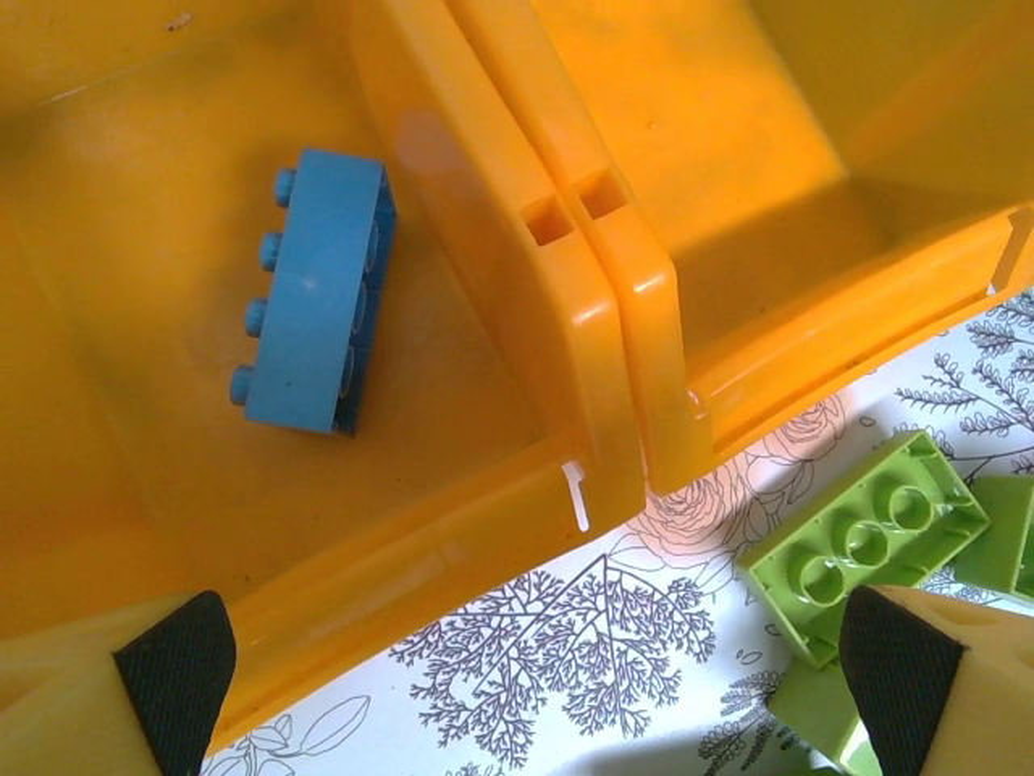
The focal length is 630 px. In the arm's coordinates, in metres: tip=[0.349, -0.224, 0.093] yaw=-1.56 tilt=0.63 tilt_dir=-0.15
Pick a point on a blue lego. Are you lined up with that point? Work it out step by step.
Blue lego: pixel (314, 327)
Spot straight below the gripper: (511, 580)
Offset right in the image ≈ -0.042 m
Offset up in the image ≈ 0.056 m
Image right, in the arm's axes = (cos(yaw), sin(yaw)) = (cos(-1.56), sin(-1.56)) = (0.011, -1.000)
Image up, in the arm's axes = (-sin(yaw), cos(yaw)) = (1.000, 0.011)
Move = offset right · image right + offset up · image up = -0.042 · (0.011, -1.000) + 0.056 · (1.000, 0.011) = (0.056, 0.043) m
Goal = tip + move = (0.349, -0.224) + (0.056, 0.043) = (0.405, -0.181) m
Length of the move = √(0.056² + 0.043²) = 0.071 m
Lined up (within 0.02 m)? 0.071 ≥ 0.02, so no
